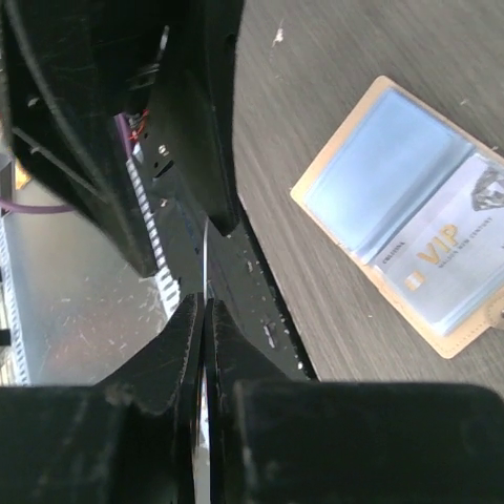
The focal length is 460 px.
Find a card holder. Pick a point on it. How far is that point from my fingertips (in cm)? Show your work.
Where the fingertips would meet: pixel (203, 305), depth ~ 14.9 cm
Card holder: pixel (449, 226), depth ~ 26.3 cm
Forward = object depth - fingertip depth = 26.3 - 14.9 = 11.4 cm
Right of the fingertips ~ 14.1 cm
Down from the fingertips ~ -3.3 cm
Distance = sqrt(forward**2 + right**2 + down**2) = sqrt(11.4**2 + 14.1**2 + (-3.3)**2) = 18.4 cm
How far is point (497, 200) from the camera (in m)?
0.247
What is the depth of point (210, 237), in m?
0.417
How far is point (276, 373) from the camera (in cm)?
8.5
